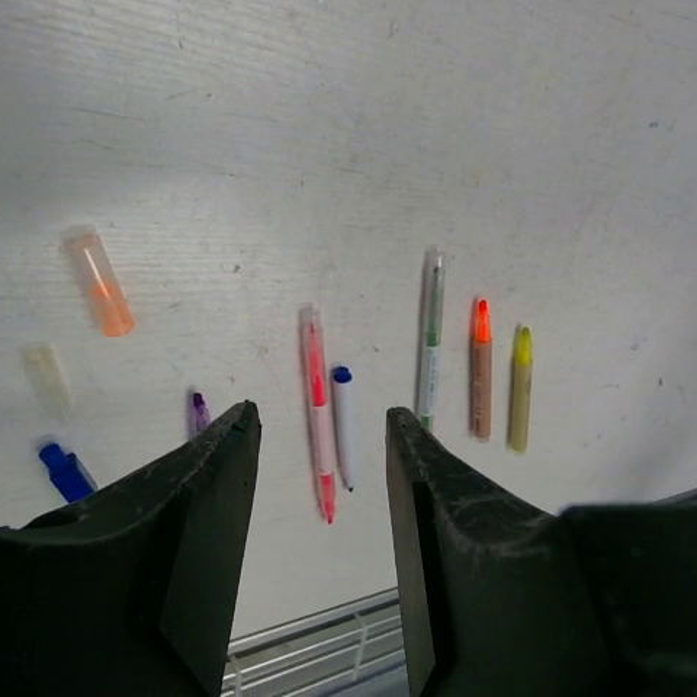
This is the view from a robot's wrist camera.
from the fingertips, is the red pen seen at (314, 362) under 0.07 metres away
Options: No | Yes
No
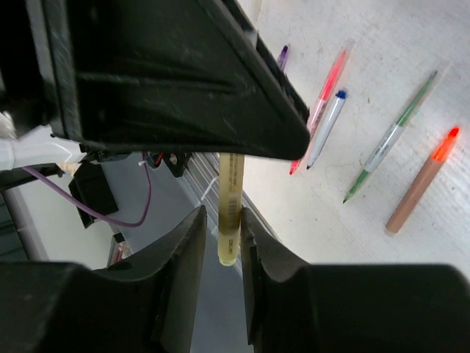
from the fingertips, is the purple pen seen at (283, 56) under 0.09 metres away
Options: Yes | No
No
